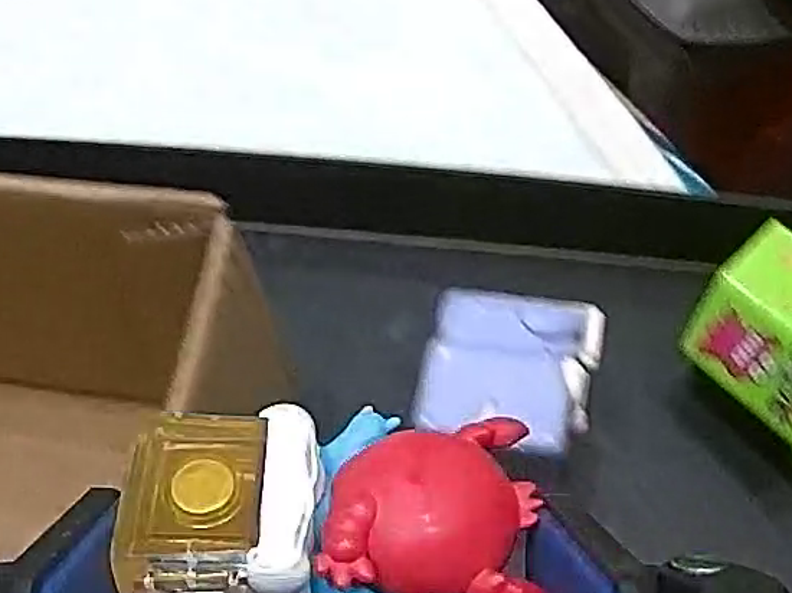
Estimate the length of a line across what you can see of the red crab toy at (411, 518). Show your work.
True size ≈ 2.7 cm
Edge pixels: (325, 523), (539, 513)
Size in the image = sqrt((539 - 325)^2 + (523 - 513)^2) = 214 px
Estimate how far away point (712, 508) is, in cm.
28.7
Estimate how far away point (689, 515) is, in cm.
28.6
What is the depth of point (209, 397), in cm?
21.8
